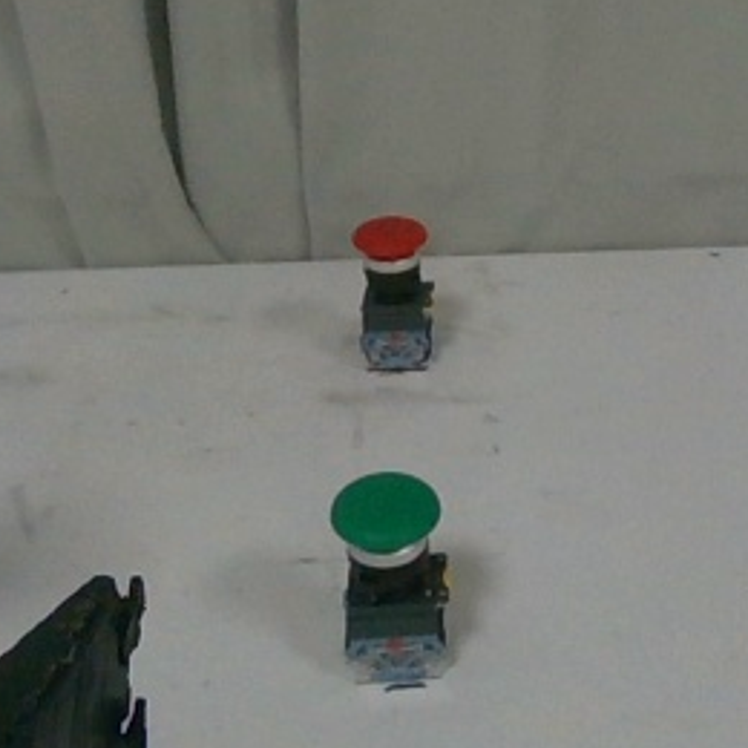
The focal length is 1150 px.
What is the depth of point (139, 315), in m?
0.670
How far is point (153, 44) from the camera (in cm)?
62.4
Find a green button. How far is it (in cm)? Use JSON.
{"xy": [386, 513], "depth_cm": 39.4}
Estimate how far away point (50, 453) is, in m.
0.561
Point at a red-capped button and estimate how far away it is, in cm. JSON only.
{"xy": [392, 237], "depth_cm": 57.7}
